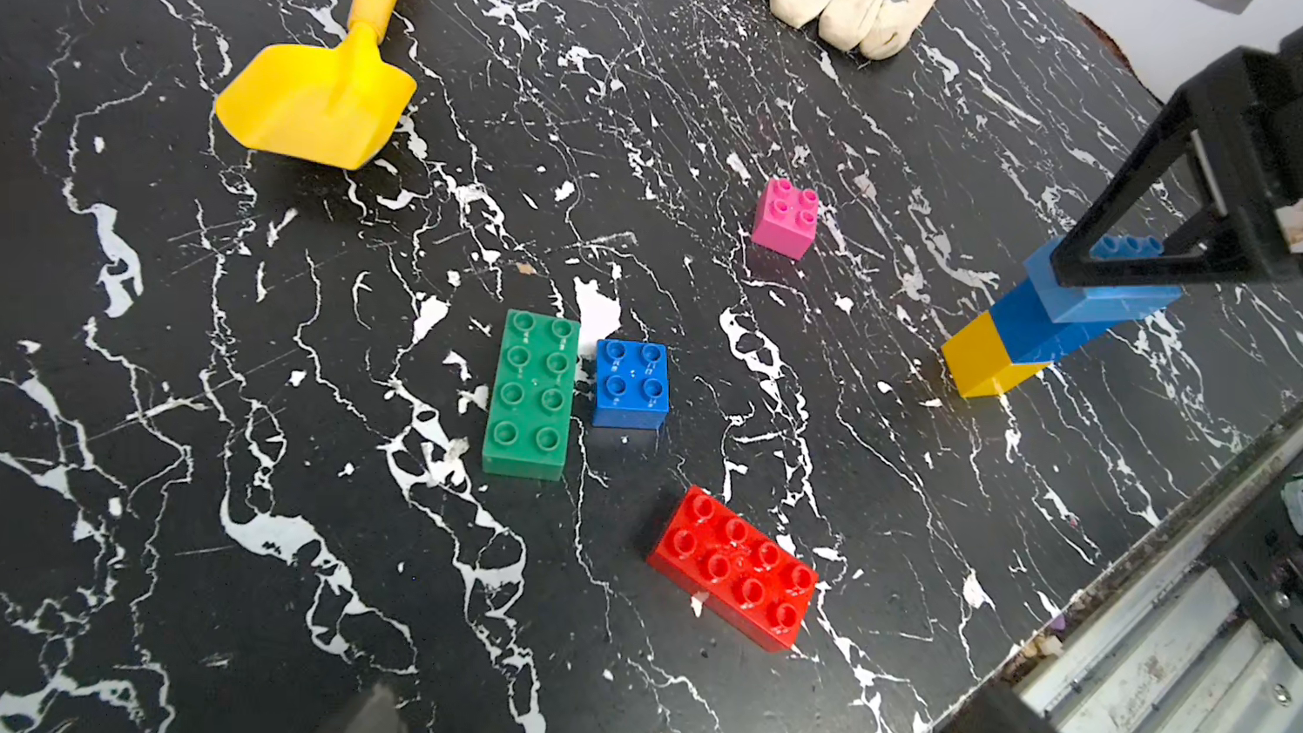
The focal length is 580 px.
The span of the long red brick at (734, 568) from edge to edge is 34mm.
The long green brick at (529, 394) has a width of 31mm.
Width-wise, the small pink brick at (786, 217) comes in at 35mm.
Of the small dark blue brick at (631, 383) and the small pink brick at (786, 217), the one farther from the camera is the small pink brick.
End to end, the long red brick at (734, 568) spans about 63mm.
